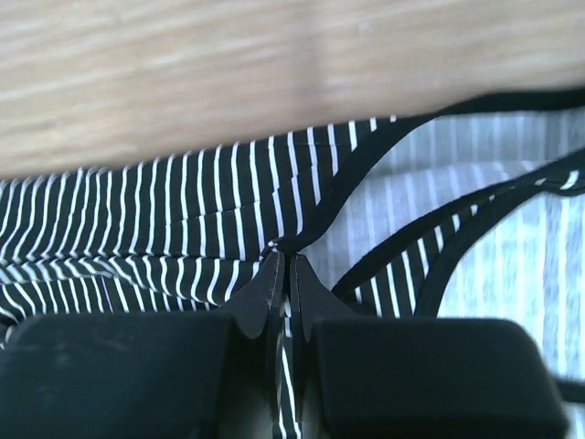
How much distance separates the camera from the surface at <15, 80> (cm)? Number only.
21.6

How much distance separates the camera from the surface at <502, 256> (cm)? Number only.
17.0

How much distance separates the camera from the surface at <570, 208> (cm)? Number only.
16.0

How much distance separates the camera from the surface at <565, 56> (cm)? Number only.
15.4

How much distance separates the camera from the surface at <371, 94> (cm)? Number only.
17.4

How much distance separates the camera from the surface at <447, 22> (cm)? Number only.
16.1

